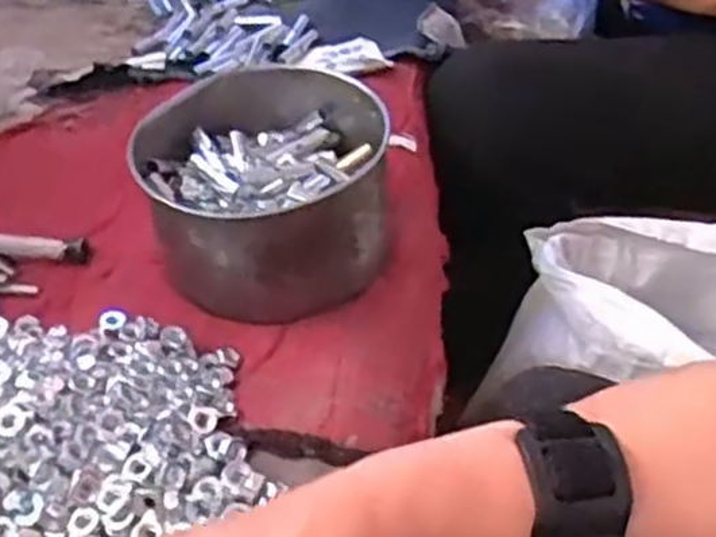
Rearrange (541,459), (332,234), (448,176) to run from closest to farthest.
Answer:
(541,459), (332,234), (448,176)

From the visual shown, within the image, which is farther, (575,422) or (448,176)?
(448,176)

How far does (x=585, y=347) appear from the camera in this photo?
554 mm

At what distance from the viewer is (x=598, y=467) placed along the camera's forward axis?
313 millimetres

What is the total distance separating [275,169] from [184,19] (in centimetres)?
31.7

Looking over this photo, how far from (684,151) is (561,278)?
31.3cm

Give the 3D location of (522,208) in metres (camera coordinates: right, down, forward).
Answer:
(0.155, -0.057, 0.863)

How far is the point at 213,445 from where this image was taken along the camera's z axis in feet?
1.38

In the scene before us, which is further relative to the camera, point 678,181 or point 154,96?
point 678,181

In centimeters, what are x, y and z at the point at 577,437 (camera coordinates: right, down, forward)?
(7.7, 5.9, 32.0)

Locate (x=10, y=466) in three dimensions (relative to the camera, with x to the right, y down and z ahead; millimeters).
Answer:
(-154, 88, 406)

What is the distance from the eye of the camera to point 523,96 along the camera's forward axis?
0.79m

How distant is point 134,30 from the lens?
2.596 feet

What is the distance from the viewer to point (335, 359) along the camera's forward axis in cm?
47.5

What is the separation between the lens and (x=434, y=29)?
2.452 feet

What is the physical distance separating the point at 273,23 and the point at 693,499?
53.6cm

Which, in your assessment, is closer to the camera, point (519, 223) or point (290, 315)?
point (290, 315)

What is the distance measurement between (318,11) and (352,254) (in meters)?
0.33

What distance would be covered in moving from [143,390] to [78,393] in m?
0.03

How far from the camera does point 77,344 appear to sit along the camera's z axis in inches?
18.30

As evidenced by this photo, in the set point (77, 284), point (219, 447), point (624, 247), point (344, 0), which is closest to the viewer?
point (219, 447)

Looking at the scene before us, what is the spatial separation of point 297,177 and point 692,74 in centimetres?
41.3

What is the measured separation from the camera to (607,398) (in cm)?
34.5
